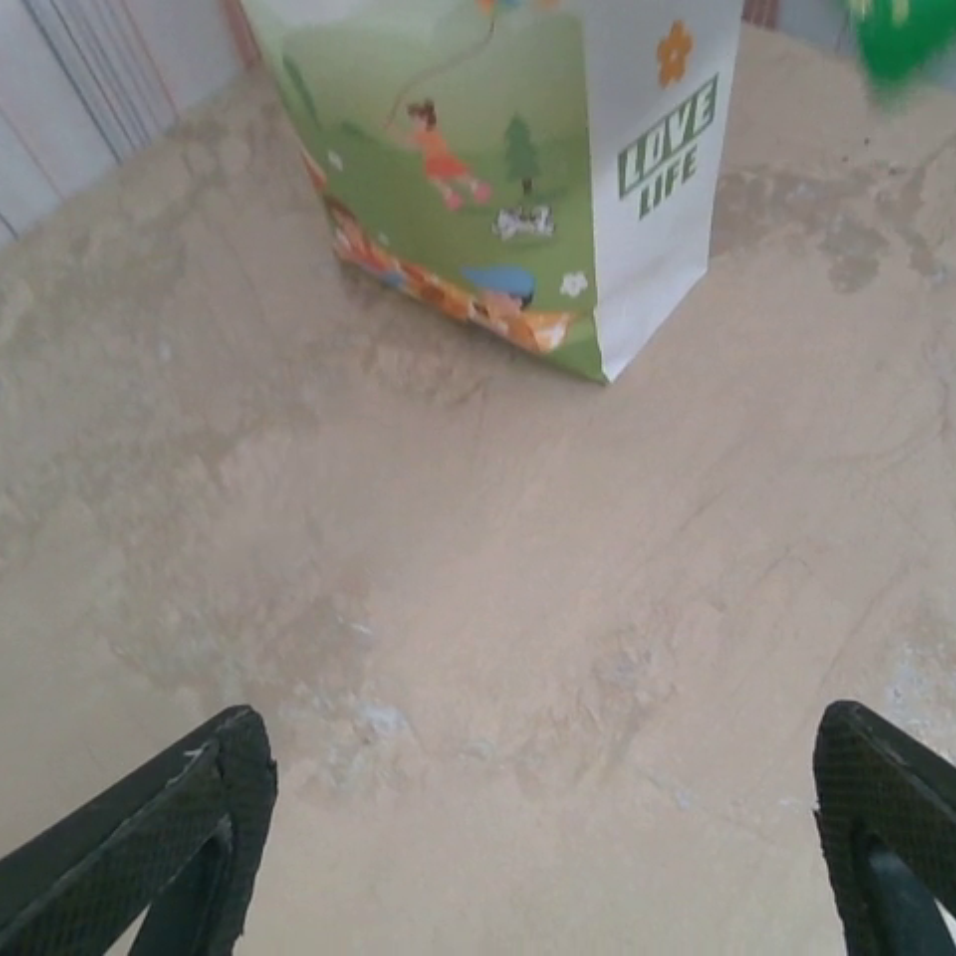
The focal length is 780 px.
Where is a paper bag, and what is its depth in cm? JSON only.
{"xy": [512, 154], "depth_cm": 30.5}
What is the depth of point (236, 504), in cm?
39.9
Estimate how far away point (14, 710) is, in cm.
34.9
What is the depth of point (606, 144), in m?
0.303
